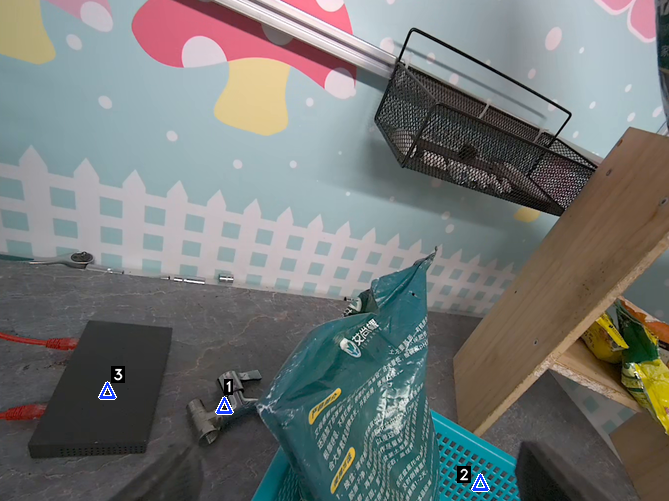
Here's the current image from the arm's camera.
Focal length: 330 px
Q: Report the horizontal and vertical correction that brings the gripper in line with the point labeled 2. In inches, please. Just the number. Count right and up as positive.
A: (+6.7, -13.3)
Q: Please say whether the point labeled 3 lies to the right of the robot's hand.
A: No.
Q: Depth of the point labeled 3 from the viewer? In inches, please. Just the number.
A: 15.0
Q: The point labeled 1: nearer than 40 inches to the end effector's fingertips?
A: Yes.
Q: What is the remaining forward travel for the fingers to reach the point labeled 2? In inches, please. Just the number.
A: 8.4
